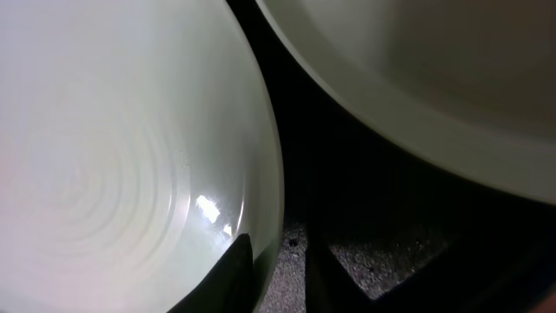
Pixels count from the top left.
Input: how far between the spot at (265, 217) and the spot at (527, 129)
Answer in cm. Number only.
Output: 8.6
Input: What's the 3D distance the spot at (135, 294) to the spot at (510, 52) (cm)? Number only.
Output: 15.8
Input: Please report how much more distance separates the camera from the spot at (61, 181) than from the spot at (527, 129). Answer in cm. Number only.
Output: 3.1
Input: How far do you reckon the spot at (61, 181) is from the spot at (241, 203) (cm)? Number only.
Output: 7.8
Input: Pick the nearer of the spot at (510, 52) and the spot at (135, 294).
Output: spot at (510, 52)
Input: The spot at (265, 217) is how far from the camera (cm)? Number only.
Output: 9.8
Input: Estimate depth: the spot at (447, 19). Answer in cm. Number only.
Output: 8.3
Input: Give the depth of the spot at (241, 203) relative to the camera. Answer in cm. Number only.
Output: 10.1
